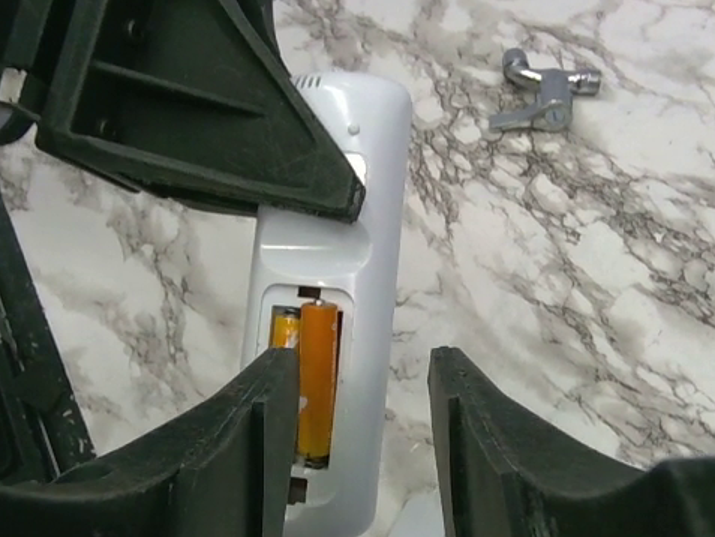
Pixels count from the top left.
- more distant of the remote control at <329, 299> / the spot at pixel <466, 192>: the spot at pixel <466, 192>
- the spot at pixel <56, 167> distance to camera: 551 millimetres
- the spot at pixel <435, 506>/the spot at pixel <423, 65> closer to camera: the spot at pixel <435, 506>
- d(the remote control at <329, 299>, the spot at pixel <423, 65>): 429 millimetres
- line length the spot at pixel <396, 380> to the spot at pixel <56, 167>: 383 millimetres
